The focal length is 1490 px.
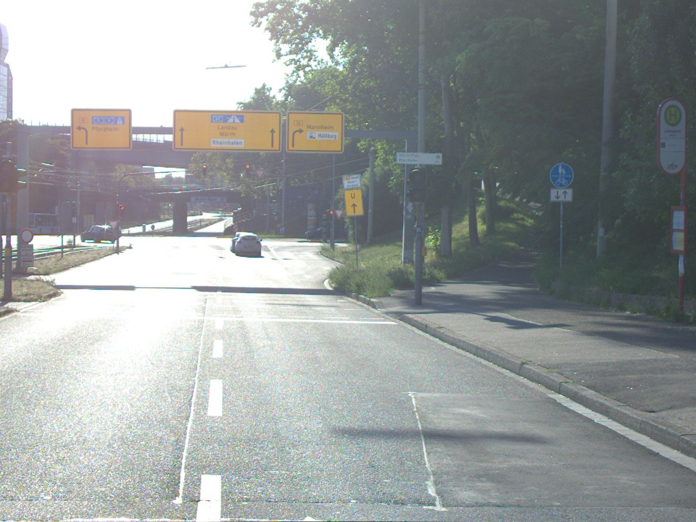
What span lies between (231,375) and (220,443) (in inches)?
207

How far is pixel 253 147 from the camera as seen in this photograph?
61.9m

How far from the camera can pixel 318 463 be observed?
9854mm

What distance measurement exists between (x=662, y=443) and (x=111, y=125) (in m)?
51.8

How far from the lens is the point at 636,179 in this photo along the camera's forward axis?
108 feet

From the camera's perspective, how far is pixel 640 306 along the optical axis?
27.3m

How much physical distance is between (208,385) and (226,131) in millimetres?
47550

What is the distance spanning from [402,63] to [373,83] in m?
7.13

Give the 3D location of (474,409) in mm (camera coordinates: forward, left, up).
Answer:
(13482, -1144, -1329)

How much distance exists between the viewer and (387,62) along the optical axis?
6915 centimetres

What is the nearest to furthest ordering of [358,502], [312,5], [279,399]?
[358,502], [279,399], [312,5]

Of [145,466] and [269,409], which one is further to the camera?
[269,409]

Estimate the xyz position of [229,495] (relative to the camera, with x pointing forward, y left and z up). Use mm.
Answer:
(8587, 687, -1345)

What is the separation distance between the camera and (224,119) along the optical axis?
6174cm

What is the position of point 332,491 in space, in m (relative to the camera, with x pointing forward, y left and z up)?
(8.91, 0.10, -1.37)

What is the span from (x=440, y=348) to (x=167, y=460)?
1143 centimetres

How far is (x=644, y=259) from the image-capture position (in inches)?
1392

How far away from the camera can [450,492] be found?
29.4 ft

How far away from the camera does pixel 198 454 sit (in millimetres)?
10134

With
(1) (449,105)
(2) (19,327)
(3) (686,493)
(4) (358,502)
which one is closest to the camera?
(4) (358,502)

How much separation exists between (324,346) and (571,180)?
1693 centimetres

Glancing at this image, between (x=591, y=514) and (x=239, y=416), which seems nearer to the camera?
(x=591, y=514)

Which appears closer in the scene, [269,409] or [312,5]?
[269,409]
